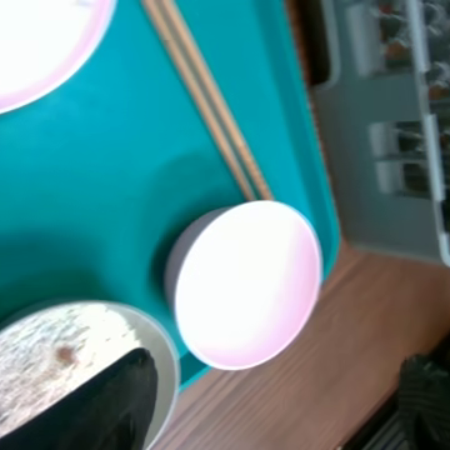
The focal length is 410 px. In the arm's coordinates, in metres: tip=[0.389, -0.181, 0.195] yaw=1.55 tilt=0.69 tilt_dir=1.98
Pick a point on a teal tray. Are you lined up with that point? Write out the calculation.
Teal tray: pixel (41, 199)
Where the gripper would land if lowered vertically: (84, 230)
Gap right in the picture: about -0.022 m
Gap up in the picture: about 0.022 m
Picture right, in the arm's axes = (cos(yaw), sin(yaw)) = (cos(1.55), sin(1.55)) = (0.021, 1.000)
Picture up, in the arm's axes = (-sin(yaw), cos(yaw)) = (-1.000, 0.021)
Move = gap right * picture right + gap up * picture up = -0.022 * (0.021, 1.000) + 0.022 * (-1.000, 0.021) = (-0.022, -0.022) m
New position = tip + move = (0.389, -0.181) + (-0.022, -0.022) = (0.367, -0.203) m
Distance to move = sqrt((-0.022)^2 + (-0.022)^2) = 0.031 m
Lined up (within 0.02 m)? 0.031 >= 0.02, so no
